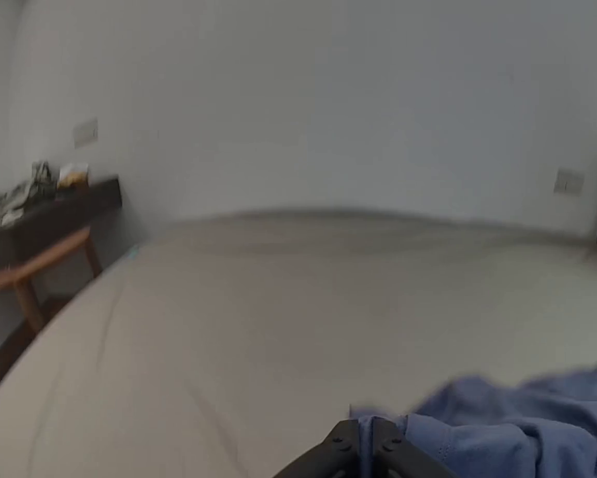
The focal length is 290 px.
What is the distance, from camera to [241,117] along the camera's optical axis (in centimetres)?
106.4

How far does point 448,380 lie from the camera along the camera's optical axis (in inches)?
13.84

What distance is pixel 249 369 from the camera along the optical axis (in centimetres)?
41.9

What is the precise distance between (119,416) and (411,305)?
1.824ft

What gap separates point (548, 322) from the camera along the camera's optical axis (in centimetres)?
43.5

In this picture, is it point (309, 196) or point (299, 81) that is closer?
point (299, 81)

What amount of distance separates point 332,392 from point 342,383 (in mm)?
22

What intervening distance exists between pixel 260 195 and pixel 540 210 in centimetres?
118.3

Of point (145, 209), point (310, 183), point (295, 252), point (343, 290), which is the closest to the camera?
point (343, 290)

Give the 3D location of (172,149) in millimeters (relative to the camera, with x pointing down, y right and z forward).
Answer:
(-379, -525, 1141)

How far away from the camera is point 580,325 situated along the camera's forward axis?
1.347 ft

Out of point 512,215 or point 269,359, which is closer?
point 269,359

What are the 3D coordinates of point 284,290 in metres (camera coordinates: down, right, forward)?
(0.109, -0.031, 0.635)

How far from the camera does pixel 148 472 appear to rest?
255 millimetres

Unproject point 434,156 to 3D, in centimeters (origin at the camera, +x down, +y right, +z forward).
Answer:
(-32.8, 48.5, 100.4)

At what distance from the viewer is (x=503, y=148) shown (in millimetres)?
935

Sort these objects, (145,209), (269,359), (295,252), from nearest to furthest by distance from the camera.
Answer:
(269,359), (295,252), (145,209)

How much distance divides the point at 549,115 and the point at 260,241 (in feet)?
3.988

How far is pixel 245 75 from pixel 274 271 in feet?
2.483

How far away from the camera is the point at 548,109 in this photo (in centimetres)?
83.4

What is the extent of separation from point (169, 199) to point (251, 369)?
3.311 ft

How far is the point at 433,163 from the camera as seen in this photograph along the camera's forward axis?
101.3 centimetres
